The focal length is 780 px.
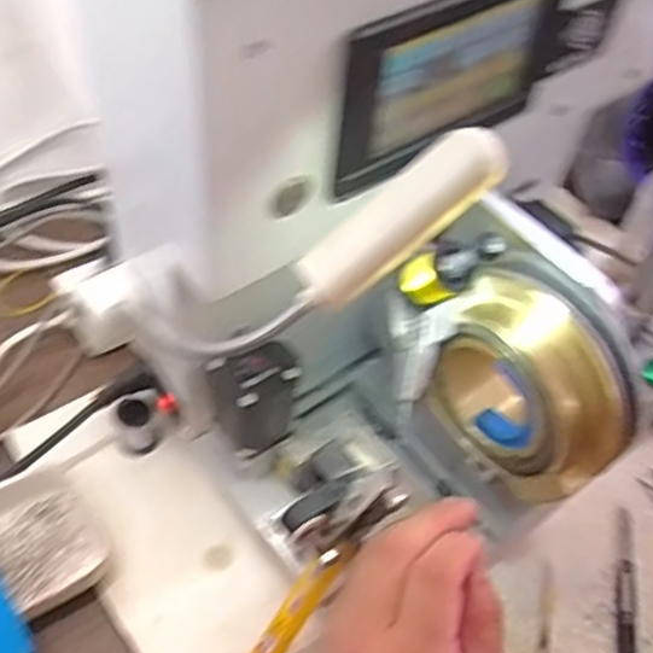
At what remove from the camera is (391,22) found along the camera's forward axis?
0.31 metres

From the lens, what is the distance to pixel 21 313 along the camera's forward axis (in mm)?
611

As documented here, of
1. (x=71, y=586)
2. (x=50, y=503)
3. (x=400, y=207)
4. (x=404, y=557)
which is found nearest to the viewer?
(x=400, y=207)

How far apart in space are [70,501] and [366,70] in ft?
1.10

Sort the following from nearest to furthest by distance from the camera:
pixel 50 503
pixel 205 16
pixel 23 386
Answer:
pixel 205 16
pixel 50 503
pixel 23 386

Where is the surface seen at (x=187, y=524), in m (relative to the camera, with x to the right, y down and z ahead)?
(-0.088, 0.126, 0.495)

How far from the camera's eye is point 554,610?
490 mm

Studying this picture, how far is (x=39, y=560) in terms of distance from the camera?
0.47m

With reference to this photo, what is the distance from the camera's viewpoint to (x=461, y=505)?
1.220ft

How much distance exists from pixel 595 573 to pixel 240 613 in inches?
9.03

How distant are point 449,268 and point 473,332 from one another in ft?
0.11

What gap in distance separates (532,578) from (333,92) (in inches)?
13.32

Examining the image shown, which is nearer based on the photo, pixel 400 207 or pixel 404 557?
pixel 400 207

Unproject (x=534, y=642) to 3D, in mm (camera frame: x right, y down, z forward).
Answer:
(126, 192, 474)

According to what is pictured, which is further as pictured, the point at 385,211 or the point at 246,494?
the point at 246,494

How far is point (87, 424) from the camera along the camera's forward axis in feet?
1.66

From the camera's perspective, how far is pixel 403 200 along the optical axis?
28.7cm

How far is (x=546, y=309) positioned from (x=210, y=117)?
182mm

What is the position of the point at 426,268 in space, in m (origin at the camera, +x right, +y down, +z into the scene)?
(0.050, -0.029, 0.395)

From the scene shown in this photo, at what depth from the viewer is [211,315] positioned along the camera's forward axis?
464mm

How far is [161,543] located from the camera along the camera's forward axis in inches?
19.09

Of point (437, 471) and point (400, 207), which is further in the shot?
point (437, 471)

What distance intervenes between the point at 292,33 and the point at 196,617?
33.2cm
